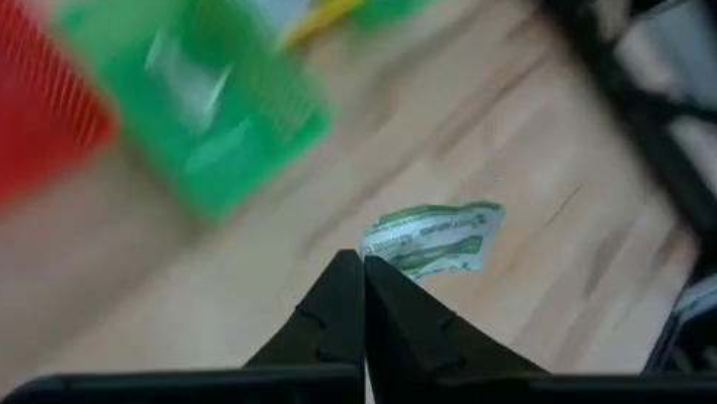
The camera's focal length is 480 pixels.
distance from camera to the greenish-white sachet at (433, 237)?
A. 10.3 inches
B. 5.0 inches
B. 5.0 inches

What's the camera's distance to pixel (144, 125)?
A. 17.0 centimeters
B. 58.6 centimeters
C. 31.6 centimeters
C. 31.6 centimeters

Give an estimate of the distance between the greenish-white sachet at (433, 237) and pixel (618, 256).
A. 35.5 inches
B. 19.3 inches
B. 19.3 inches

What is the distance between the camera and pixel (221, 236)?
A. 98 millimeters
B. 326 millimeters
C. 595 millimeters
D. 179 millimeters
B. 326 millimeters

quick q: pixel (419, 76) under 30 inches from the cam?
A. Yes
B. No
A. Yes

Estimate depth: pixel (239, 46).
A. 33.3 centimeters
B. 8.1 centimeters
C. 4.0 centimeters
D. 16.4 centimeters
A. 33.3 centimeters

